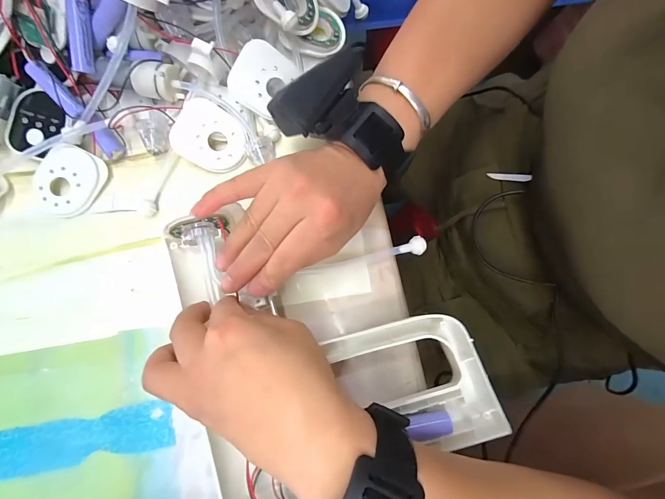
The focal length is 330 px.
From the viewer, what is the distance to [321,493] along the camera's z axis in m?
0.149

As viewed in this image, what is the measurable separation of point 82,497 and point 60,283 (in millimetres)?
153

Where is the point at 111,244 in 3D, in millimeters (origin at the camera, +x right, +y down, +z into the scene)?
(-174, -4, 264)

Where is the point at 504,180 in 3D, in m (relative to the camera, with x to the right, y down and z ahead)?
(0.161, -0.065, 0.313)

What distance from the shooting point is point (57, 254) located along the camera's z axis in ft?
0.858

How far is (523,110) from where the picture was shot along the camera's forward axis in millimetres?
327

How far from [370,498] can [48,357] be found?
9.86 inches

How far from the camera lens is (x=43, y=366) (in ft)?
0.800

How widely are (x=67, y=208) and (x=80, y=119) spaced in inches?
2.82

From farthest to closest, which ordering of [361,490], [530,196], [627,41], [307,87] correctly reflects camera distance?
[530,196] → [307,87] → [627,41] → [361,490]

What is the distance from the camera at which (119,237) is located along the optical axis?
0.870 feet

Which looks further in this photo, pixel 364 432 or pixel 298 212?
pixel 298 212

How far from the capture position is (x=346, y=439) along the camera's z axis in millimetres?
150

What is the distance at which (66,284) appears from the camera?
0.259 meters

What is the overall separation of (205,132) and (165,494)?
26.4cm

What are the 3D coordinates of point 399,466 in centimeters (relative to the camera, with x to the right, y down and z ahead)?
(3.0, 9.6, 14.8)

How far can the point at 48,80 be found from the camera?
0.260m

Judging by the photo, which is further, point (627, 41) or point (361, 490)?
point (627, 41)

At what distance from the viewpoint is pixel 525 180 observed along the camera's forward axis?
0.300 metres

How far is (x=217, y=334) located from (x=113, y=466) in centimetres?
16.5

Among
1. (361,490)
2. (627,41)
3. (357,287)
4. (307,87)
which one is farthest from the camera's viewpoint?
(357,287)

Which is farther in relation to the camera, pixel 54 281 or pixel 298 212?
pixel 54 281

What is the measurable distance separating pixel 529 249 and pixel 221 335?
27.7cm
